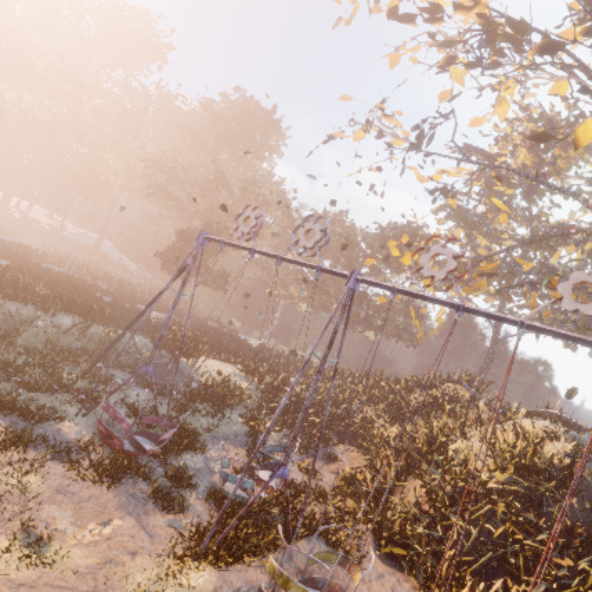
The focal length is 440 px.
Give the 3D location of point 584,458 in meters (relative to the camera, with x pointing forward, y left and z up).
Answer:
(6.43, -3.97, -2.21)

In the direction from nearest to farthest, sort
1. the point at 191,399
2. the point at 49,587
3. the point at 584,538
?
the point at 49,587
the point at 584,538
the point at 191,399

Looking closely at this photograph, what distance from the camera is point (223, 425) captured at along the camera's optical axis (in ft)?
54.4

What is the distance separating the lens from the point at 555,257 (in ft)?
78.2

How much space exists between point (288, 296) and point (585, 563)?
50765 mm

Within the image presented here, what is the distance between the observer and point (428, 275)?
8888mm

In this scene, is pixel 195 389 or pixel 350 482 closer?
pixel 350 482

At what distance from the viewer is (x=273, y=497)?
39.5 ft

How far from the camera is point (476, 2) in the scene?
16786 millimetres

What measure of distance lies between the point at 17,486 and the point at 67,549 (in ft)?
5.37

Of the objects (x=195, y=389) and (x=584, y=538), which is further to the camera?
(x=195, y=389)

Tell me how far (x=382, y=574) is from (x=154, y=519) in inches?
217

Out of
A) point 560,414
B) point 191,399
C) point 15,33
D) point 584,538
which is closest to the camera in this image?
point 584,538

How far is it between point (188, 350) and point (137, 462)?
11.8 meters

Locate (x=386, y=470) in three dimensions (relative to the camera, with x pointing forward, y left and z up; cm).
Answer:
(1456, -283, -543)

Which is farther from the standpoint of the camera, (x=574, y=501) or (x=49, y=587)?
(x=574, y=501)

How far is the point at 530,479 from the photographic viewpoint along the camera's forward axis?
1261 cm

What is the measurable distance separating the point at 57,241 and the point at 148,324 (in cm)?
5452

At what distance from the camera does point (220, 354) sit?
24860mm

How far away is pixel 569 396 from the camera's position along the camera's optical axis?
12.1m

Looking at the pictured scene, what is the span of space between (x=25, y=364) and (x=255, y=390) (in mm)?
10053

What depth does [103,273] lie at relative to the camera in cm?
4462

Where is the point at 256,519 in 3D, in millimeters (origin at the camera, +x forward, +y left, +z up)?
(11320, 976, -5377)
